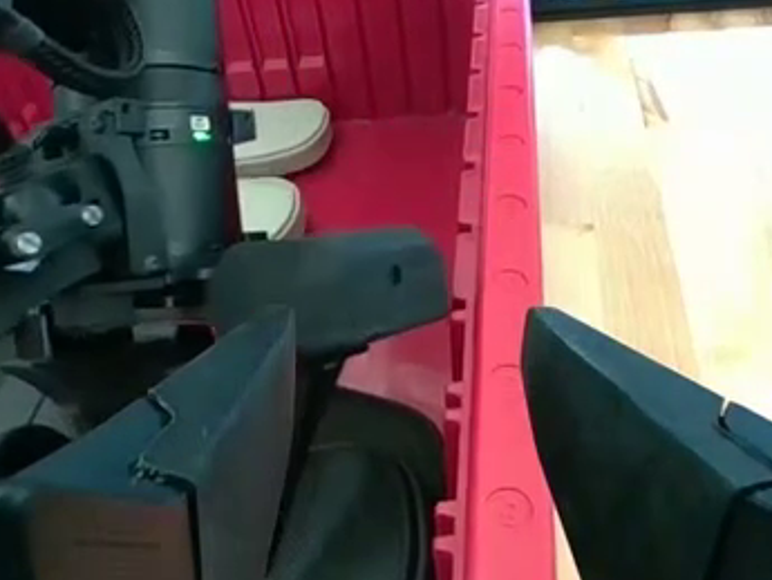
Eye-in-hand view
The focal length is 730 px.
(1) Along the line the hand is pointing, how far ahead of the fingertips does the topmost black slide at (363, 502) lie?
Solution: 101 mm
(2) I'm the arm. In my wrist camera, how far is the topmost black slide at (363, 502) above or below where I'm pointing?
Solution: down: 119 mm
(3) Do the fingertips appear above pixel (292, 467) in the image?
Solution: yes
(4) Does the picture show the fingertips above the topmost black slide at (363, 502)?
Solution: yes
